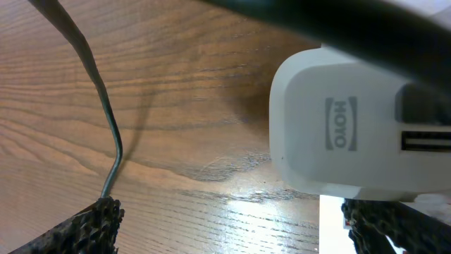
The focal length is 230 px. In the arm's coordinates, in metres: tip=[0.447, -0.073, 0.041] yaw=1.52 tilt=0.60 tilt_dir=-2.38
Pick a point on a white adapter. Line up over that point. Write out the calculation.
White adapter: at (349, 154)
Where the gripper would land: (261, 179)
Gap right in the image ≈ 0.046 m
Gap up in the image ≈ 0.027 m
Image right, in the arm's axes = (cos(yaw), sin(yaw)) = (cos(1.52), sin(1.52)) = (0.051, 0.999)
Image up, in the arm's axes = (-sin(yaw), cos(yaw)) = (-0.999, 0.051)
Move = gap right * image right + gap up * image up = 0.046 * (0.051, 0.999) + 0.027 * (-0.999, 0.051) = (-0.025, 0.047) m
Target = tip + move = (0.447, -0.073) + (-0.025, 0.047) = (0.422, -0.026) m
Distance to move = sqrt((-0.025)^2 + 0.047^2) = 0.053 m
Lined up to begin with (within 0.02 m)? 0.053 >= 0.02, so no
